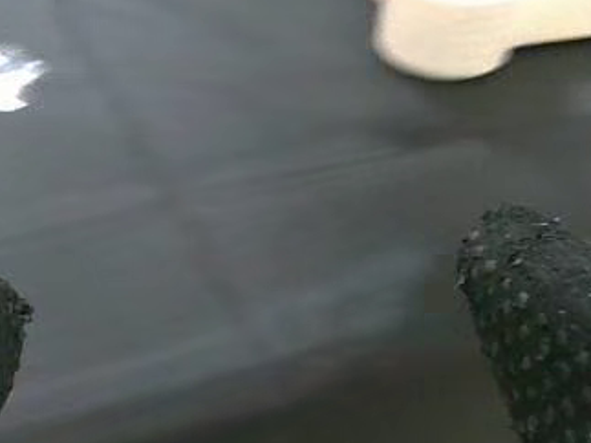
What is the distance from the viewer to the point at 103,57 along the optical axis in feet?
1.01

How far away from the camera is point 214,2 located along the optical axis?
0.35m

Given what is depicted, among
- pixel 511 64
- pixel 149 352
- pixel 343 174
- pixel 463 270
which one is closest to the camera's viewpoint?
pixel 463 270

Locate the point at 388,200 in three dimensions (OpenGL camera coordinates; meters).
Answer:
(0.032, 0.007, -0.253)

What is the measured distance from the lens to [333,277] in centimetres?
22.6

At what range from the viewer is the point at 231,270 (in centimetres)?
22.3

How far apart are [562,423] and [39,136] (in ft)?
0.73

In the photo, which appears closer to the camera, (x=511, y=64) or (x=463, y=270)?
(x=463, y=270)

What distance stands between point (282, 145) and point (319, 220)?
0.134 ft

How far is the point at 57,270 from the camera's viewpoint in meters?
0.21

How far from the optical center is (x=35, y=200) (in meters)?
0.24

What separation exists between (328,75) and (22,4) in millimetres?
149

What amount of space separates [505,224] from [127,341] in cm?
12.9

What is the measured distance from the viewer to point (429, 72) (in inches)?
12.12

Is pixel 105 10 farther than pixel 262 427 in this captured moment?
Yes

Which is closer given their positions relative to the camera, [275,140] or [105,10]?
[275,140]

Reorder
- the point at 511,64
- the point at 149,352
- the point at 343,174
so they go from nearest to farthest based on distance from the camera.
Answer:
the point at 149,352, the point at 343,174, the point at 511,64

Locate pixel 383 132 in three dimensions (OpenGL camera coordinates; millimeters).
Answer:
(33, 32, -282)

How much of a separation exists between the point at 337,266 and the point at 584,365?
152mm

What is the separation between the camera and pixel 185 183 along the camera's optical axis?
9.87 inches

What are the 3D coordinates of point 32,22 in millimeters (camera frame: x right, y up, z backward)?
(-117, 89, -324)

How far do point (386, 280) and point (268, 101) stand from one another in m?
0.10

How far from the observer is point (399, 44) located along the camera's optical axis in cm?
30.7
